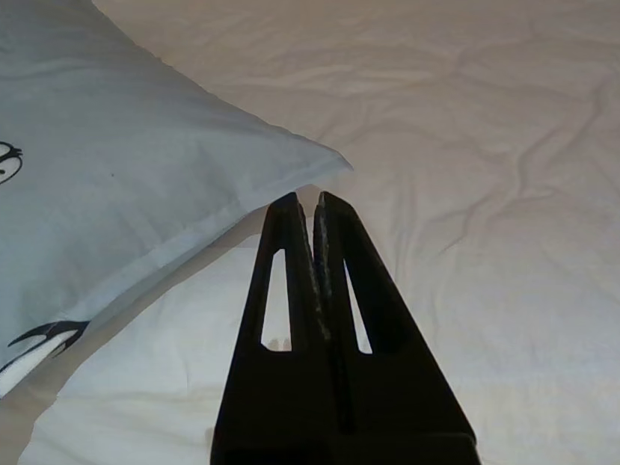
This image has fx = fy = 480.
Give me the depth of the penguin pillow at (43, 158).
32.8cm from the camera.
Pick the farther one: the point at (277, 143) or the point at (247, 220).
The farther one is the point at (247, 220).
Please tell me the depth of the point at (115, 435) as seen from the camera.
Its depth is about 36.9cm.
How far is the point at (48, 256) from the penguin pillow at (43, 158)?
Best guess: 7.2cm.
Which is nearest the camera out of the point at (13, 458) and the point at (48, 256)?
The point at (48, 256) is in front.
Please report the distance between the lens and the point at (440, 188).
Depth: 51.8cm.
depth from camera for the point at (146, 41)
It's roughly 79.4cm from the lens.
